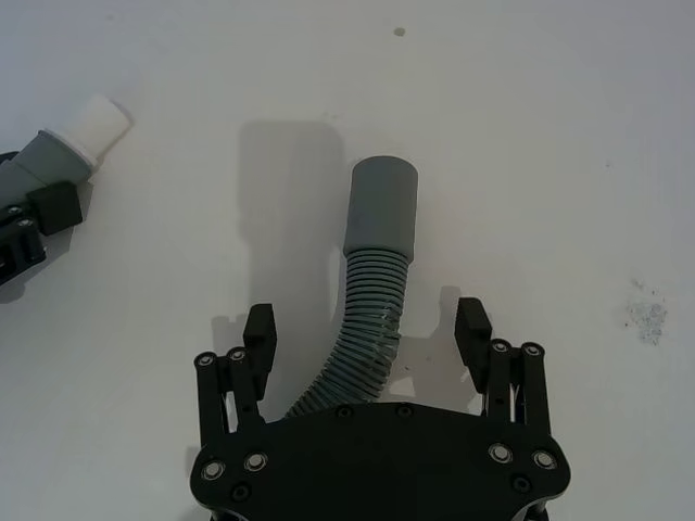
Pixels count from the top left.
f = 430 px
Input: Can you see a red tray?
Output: No.
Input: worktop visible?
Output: Yes.
